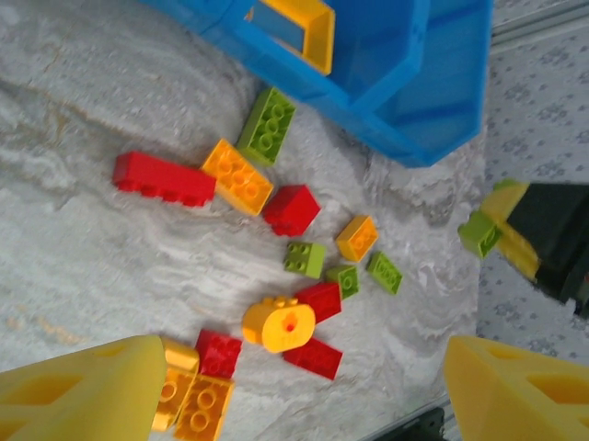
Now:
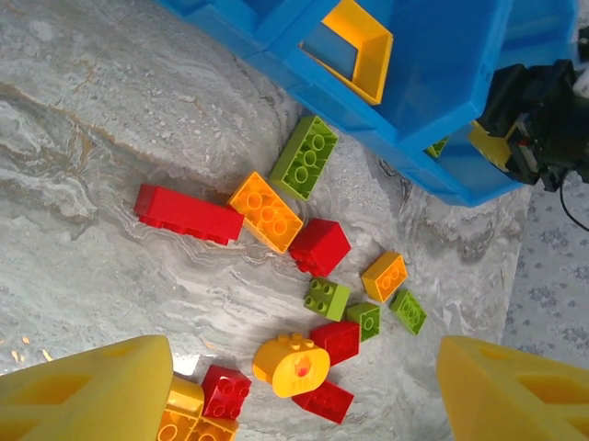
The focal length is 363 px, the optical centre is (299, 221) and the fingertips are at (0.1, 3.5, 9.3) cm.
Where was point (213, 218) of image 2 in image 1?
[188, 180]
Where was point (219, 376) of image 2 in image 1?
[211, 336]
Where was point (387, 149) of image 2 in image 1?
[342, 114]
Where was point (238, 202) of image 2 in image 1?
[210, 167]
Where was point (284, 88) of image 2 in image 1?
[240, 62]
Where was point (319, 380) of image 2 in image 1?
[307, 335]
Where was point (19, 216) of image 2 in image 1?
[2, 188]
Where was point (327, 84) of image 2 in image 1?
[278, 53]
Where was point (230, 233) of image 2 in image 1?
[205, 194]
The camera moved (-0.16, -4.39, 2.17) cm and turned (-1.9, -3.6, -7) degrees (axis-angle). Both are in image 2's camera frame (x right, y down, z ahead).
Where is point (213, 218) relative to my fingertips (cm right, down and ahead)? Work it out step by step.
In image 1: (188, 180)
Lens distortion: small
Without the rotation = (188, 180) rotated by (1.9, 3.6, 7) degrees = (218, 157)
Parallax in y = 157 - 218 = -61 px
Pixels from centre = 157 - 221 = -64 px
Depth = (focal length * move down - pixels from centre * move ahead) / parallax = (363 * (-4.39) - (-64) * 2.17) / (-61) = (-1593.57 - (-138.88)) / (-61) = -1454.69 / (-61) = 23.8 cm
Right of the camera = (x - centre x) * depth / focal length = (213 - 299) * 23.8 / 363 = -5.6 cm
Down from the camera = (y - centre y) * depth / focal length = (218 - 221) * 23.8 / 363 = -0.2 cm
Offset = (right, down, depth) - fingertips = (-5.6, -0.2, 23.8) - (0.1, 3.5, 9.3) = (-5.7, -3.7, 14.5) cm
Between the fingers? no
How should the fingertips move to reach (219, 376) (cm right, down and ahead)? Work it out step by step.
In image 1: (211, 336)
Lens distortion: small
Without the rotation = (211, 336) rotated by (1.9, 3.6, 7) degrees = (223, 312)
Parallax in y = 312 - 376 = -64 px
Pixels from centre = 312 - 221 = 91 px
Depth = (focal length * move down - pixels from centre * move ahead) / parallax = (363 * (-4.39) - 91 * 2.17) / (-64) = (-1593.57 - 197.47) / (-64) = -1791.04 / (-64) = 28.0 cm
Right of the camera = (x - centre x) * depth / focal length = (219 - 299) * 28.0 / 363 = -6.2 cm
Down from the camera = (y - centre y) * depth / focal length = (376 - 221) * 28.0 / 363 = 12.0 cm
Offset = (right, down, depth) - fingertips = (-6.2, 12.0, 28.0) - (0.1, 3.5, 9.3) = (-6.3, 8.5, 18.7) cm
Between the fingers? no
